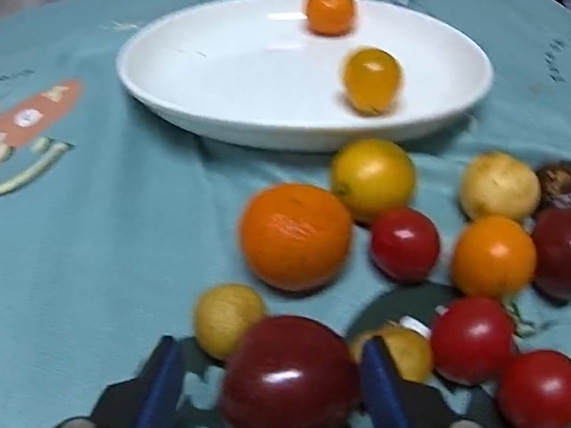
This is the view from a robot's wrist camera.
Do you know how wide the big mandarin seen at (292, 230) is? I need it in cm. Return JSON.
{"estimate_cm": 4.2}

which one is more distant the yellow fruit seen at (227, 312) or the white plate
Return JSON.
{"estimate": "white plate"}

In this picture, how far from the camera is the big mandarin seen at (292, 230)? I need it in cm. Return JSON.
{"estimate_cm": 16.2}

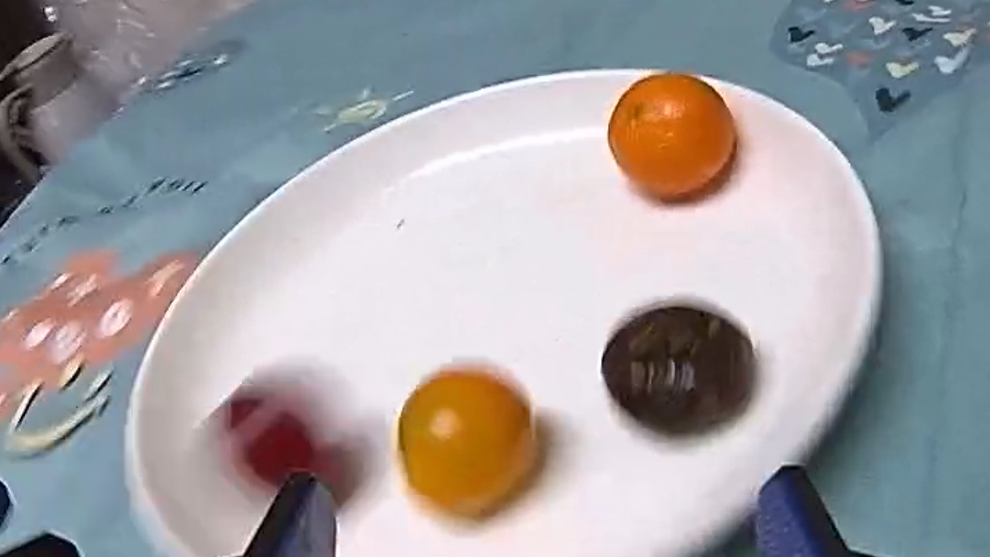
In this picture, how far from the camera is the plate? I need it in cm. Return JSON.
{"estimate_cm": 34.2}

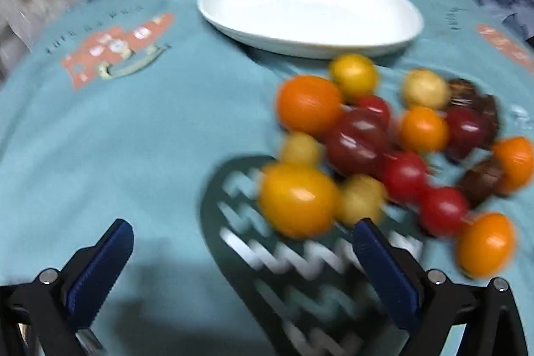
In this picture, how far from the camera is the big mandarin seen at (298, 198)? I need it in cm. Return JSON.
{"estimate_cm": 11.7}

